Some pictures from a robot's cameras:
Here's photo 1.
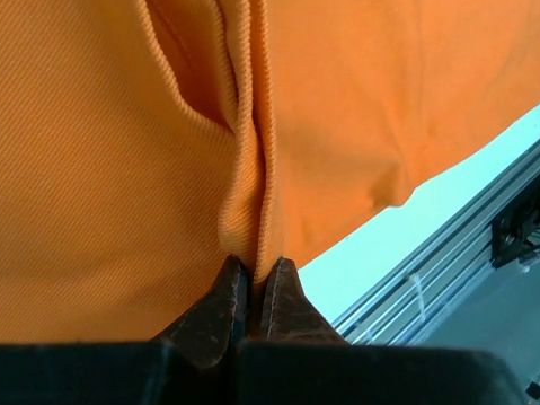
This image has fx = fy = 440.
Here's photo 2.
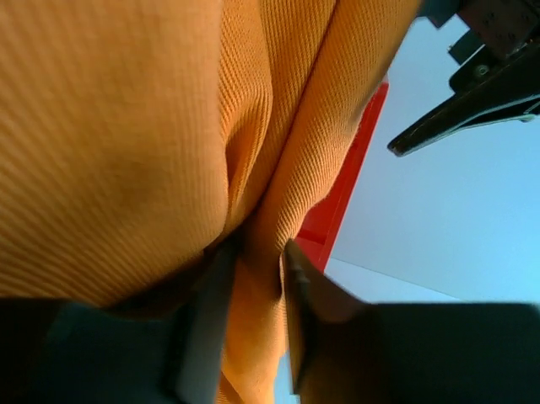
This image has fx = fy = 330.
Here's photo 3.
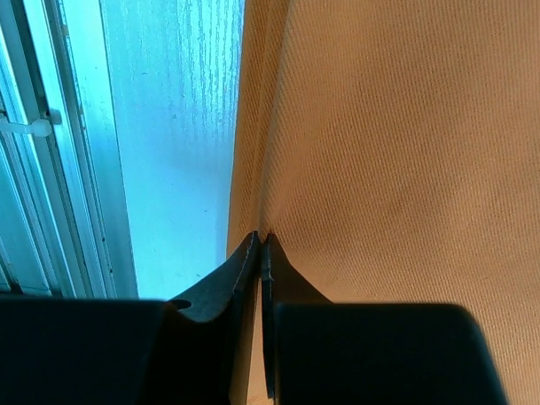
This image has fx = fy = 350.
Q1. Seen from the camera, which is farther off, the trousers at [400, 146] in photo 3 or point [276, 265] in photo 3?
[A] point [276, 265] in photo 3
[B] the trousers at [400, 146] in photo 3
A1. [B]

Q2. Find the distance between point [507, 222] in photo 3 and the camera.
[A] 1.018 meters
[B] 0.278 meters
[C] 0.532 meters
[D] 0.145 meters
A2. [D]

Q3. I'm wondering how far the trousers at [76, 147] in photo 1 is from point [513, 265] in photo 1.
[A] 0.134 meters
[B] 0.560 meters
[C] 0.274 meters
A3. [B]

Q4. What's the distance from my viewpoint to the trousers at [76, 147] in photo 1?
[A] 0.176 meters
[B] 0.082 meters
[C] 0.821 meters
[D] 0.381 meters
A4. [A]

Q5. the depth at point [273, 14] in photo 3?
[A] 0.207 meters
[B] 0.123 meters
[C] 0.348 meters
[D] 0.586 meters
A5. [B]

